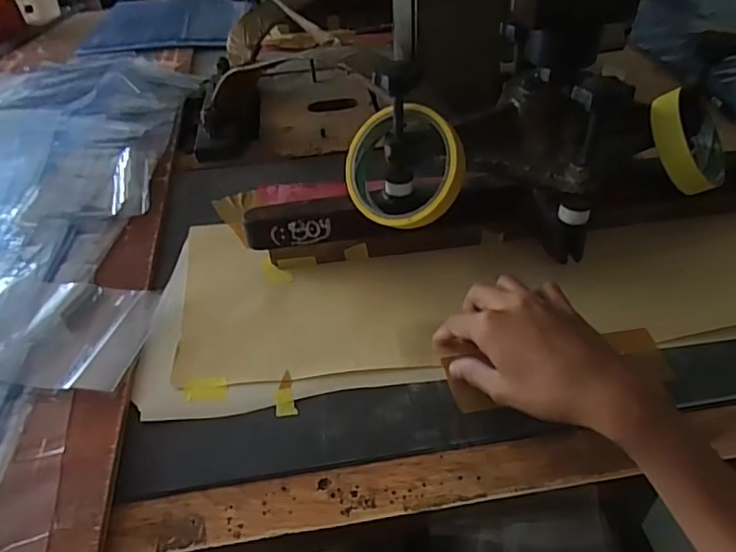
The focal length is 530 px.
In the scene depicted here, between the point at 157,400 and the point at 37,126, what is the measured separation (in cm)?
42.7

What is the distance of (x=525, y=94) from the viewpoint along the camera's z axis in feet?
1.277

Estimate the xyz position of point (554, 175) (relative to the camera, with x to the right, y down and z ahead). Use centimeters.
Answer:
(13.2, -7.1, 37.6)

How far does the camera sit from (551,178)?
0.377 metres

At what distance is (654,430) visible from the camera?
26.6 centimetres

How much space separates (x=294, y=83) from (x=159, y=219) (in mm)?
381

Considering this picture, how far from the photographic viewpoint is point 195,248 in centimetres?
49.5

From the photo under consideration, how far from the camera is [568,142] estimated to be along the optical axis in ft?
1.259

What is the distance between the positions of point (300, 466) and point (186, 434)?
3.09 inches

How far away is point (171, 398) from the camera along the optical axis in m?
0.364

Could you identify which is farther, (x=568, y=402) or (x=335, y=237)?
(x=335, y=237)

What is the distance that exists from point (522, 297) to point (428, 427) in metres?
0.102

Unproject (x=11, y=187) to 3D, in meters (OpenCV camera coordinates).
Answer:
(-0.363, -0.090, 0.556)

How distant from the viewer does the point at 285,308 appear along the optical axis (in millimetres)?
427

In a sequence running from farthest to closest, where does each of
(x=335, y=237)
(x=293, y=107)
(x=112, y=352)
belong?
1. (x=293, y=107)
2. (x=335, y=237)
3. (x=112, y=352)

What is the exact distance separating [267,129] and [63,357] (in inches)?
16.04

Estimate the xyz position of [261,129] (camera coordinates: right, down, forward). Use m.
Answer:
(-0.138, -0.191, 0.700)

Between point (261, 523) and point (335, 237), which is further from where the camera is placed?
point (335, 237)

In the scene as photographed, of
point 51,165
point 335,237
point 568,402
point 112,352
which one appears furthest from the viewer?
point 51,165

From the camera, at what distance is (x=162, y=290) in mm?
453

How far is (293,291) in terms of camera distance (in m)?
0.442

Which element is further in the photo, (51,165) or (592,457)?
(51,165)

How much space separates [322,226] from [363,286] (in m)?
0.060
